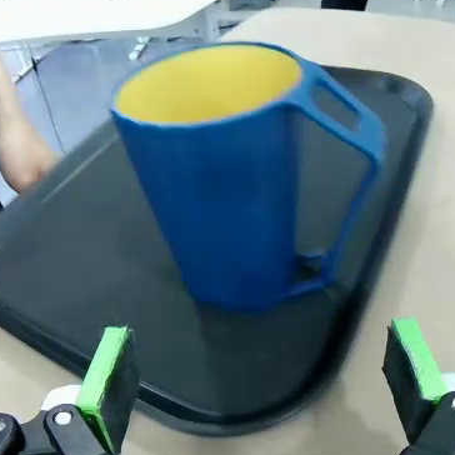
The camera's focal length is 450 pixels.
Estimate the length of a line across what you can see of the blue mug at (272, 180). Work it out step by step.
True size ≈ 13.1 cm
Opposite edges: (215, 44), (317, 287)
Size in pixels = sqrt((317 - 215)^2 + (287 - 44)^2) = 264 px
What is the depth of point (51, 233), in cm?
28.9
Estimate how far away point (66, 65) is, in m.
3.022
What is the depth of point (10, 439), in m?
0.079
